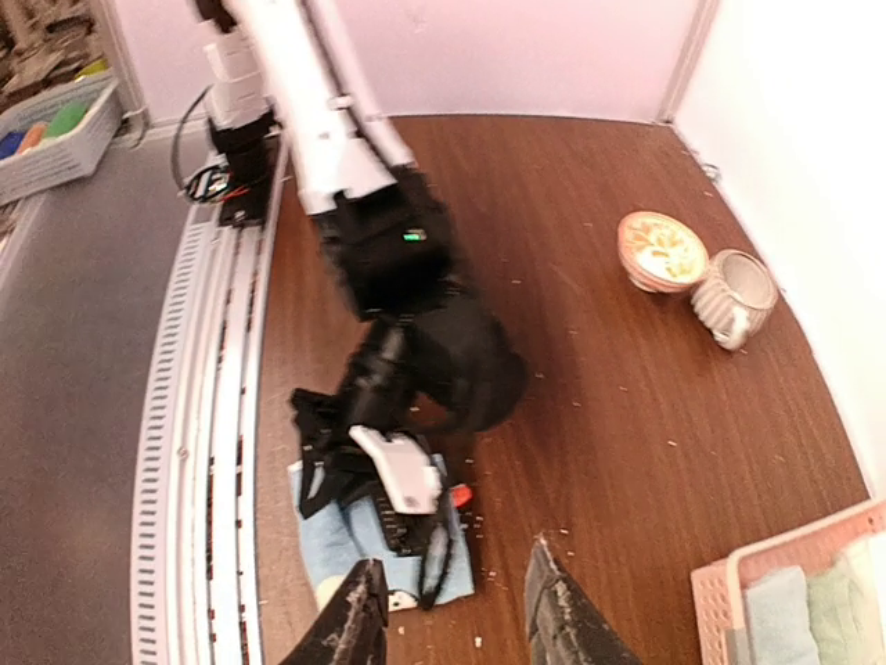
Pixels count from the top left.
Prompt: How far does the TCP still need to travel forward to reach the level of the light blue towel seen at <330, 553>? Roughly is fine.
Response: 18cm

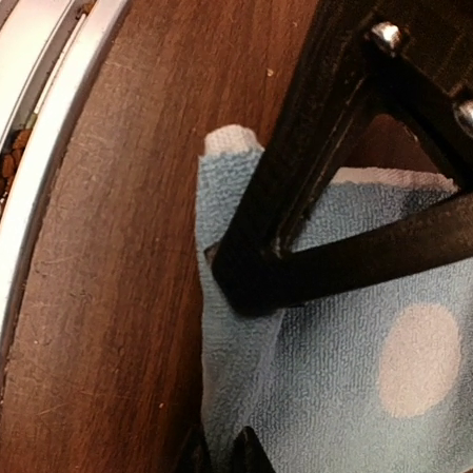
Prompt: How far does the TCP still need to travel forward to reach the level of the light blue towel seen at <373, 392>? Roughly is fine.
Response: 2cm

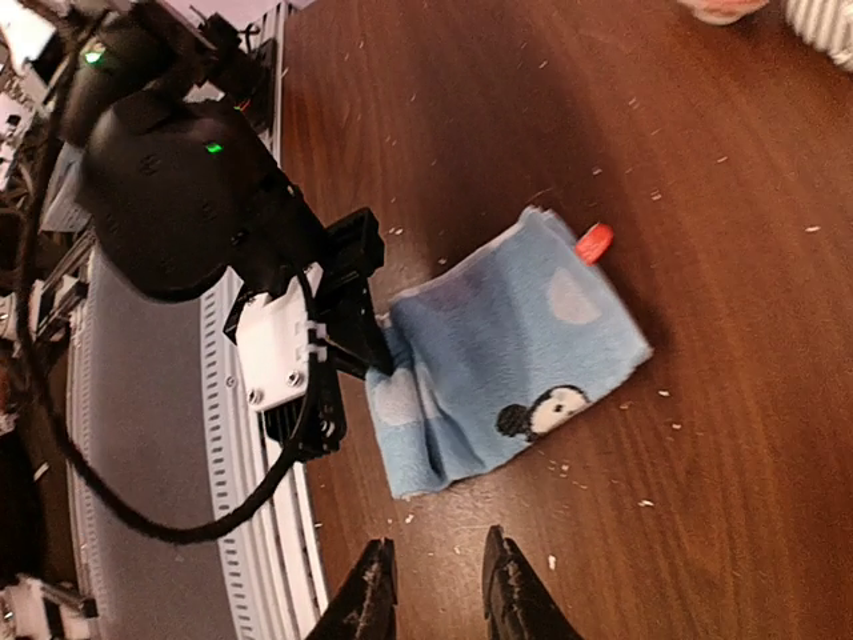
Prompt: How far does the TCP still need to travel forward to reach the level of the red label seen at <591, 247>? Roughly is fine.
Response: 21cm

